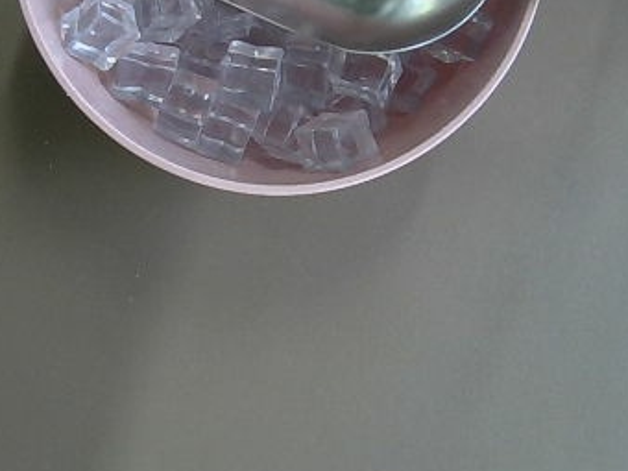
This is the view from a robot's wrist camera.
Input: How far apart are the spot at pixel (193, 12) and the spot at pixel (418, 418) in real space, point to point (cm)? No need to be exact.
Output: ~21 centimeters
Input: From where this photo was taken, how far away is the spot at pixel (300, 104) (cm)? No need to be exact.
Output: ~35 centimeters
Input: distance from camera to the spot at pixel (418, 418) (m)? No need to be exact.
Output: ~0.41 meters
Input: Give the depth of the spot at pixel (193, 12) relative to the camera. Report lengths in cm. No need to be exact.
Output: ~35 centimeters
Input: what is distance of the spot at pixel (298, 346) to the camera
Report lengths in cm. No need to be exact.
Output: ~41 centimeters
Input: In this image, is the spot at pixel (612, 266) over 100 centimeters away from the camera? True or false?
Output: false
